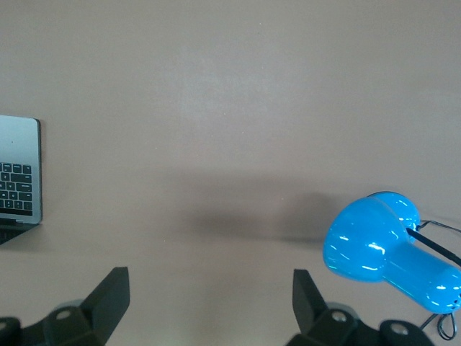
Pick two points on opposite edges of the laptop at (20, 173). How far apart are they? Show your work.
True size ≈ 22.8 cm
Opposite edges: (20, 117), (20, 233)
Size in pixels = 233 - 117 = 116 px
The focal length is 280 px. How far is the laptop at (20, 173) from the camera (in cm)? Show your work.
Distance from the camera = focal length × true size / size in pixels = 280 × 22.8 / 116 = 55.0 cm
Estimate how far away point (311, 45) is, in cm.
50.9
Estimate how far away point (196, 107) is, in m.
0.528
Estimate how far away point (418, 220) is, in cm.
54.7
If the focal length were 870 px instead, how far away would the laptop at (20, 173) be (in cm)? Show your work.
Distance from the camera = focal length × true size / size in pixels = 870 × 22.8 / 116 = 171.0 cm
